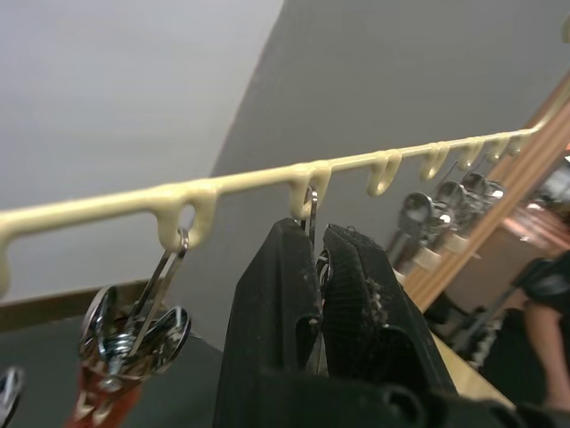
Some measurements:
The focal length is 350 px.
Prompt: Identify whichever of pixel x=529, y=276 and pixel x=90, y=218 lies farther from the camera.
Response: pixel x=529, y=276

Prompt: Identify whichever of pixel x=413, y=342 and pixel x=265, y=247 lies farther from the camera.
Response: pixel x=265, y=247

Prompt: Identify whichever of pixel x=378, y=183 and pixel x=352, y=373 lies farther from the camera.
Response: pixel x=378, y=183

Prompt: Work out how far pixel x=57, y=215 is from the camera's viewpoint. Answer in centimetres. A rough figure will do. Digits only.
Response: 6

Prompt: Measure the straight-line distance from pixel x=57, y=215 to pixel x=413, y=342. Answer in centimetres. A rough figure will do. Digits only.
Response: 7

